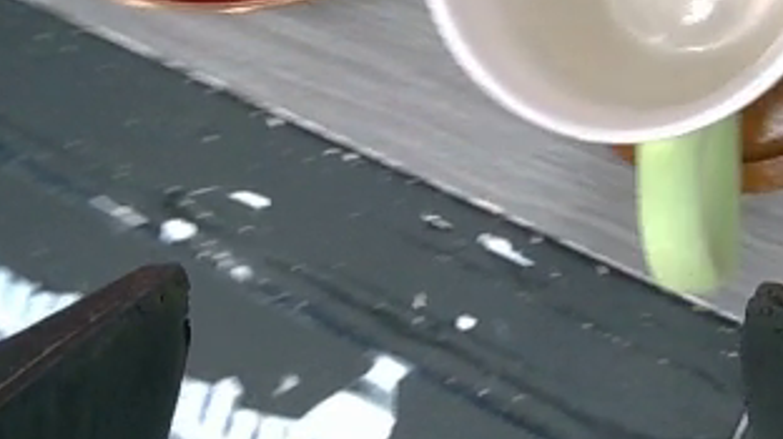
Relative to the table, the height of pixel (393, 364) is 0 centimetres.
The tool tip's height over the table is 16 centimetres.
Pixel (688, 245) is 10 centimetres above the table.
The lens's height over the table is 29 centimetres.
